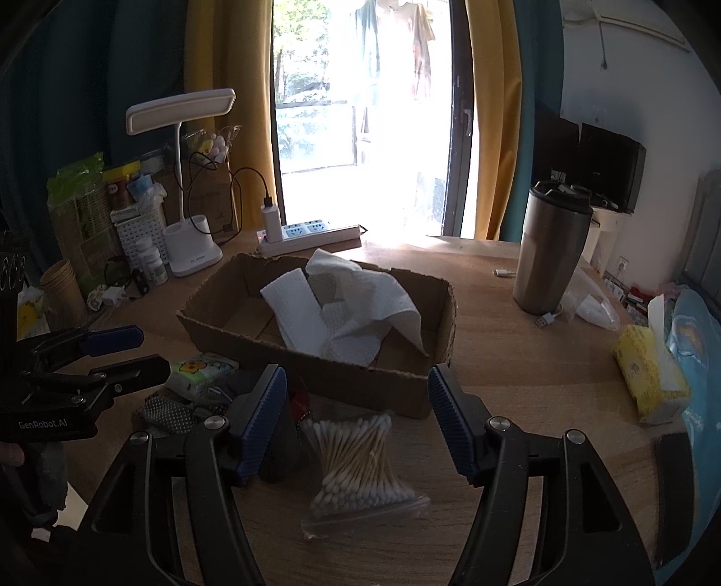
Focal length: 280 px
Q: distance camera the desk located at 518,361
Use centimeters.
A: 26.1 cm.
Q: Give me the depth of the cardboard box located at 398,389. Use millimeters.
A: 192 mm.
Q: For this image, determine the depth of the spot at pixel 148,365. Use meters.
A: 0.128 m.
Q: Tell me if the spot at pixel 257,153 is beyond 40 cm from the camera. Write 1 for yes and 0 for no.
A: 1
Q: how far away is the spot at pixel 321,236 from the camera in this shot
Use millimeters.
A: 491 mm.
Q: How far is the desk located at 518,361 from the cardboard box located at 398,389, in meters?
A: 0.163 m.
